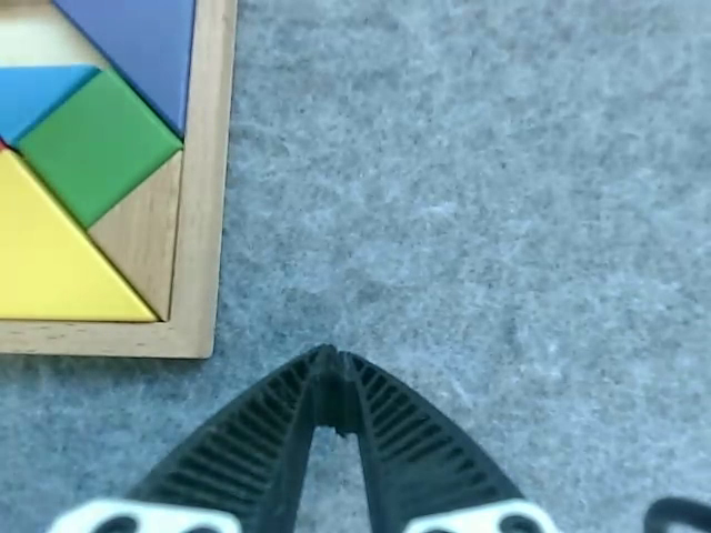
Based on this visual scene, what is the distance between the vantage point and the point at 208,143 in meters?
0.142

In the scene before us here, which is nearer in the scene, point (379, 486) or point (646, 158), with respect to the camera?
point (379, 486)

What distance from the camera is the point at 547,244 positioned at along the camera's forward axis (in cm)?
14.1

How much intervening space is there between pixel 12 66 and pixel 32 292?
0.247ft

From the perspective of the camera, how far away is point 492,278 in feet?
0.460

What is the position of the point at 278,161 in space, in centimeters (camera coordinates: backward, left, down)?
(-14.9, 2.7, -3.1)

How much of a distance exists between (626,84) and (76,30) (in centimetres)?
16.8

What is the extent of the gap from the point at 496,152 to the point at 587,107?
0.030 metres

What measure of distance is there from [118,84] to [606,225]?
0.144 m

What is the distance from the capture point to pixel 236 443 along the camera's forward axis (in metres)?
0.093

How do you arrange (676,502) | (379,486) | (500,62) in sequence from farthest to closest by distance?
(500,62) > (676,502) > (379,486)

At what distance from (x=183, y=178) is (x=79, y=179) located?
1.14 inches

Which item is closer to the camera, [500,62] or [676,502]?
[676,502]

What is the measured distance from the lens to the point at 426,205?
14.4cm

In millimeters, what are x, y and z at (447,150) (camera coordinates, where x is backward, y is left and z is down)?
(-147, -23, -34)

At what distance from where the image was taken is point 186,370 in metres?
0.139

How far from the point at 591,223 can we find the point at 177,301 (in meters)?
0.116

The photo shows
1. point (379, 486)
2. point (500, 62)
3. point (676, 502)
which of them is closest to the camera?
point (379, 486)

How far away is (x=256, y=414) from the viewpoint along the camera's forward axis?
10.1 centimetres

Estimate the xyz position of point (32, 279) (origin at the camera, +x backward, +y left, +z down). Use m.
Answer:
(-0.136, 0.091, 0.003)

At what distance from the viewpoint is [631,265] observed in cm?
13.9

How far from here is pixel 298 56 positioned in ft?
0.505

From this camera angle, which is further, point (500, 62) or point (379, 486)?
point (500, 62)
